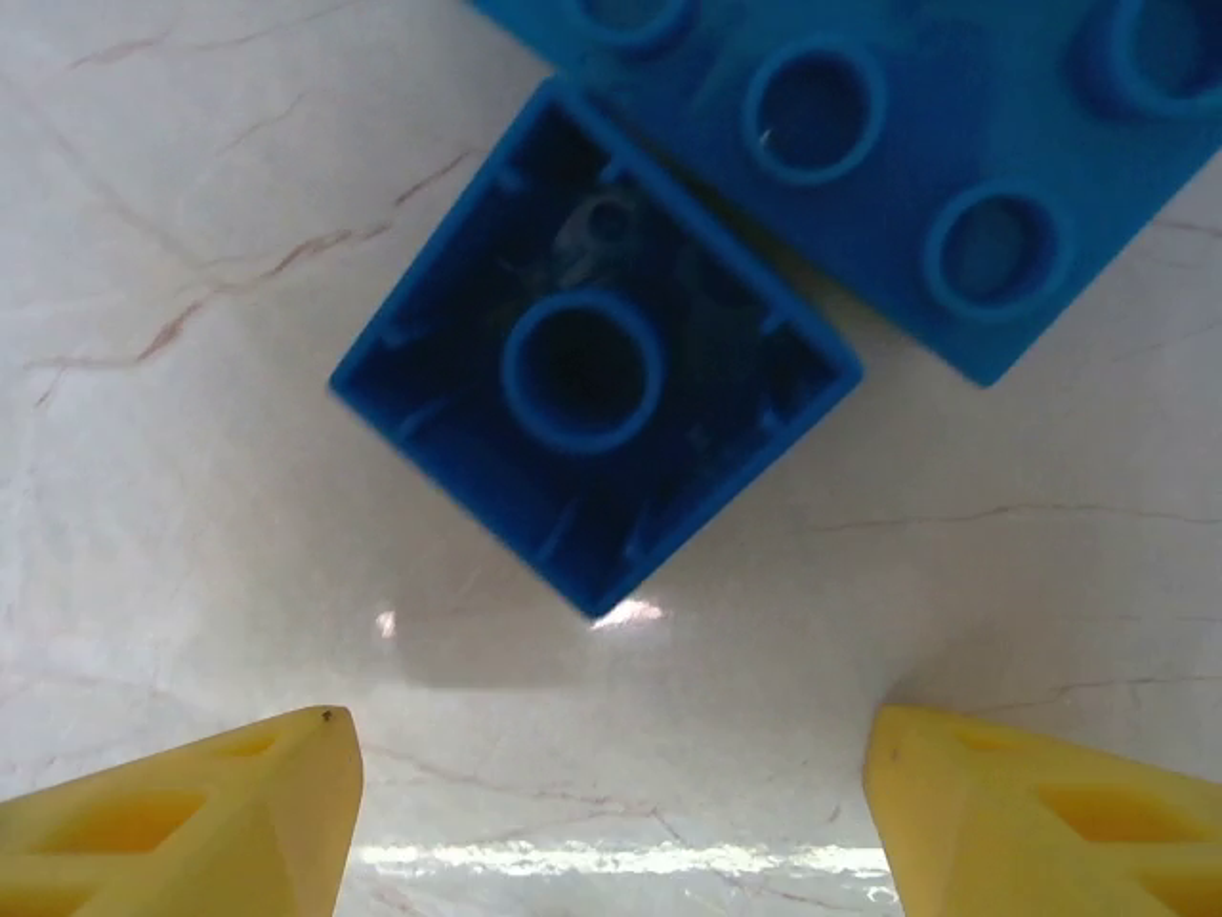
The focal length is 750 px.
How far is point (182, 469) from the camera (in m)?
0.10
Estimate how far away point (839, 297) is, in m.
0.08
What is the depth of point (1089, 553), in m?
0.08
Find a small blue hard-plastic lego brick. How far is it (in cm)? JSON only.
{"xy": [583, 358], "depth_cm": 7.0}
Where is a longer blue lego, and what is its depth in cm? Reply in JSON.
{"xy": [961, 153], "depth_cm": 5.2}
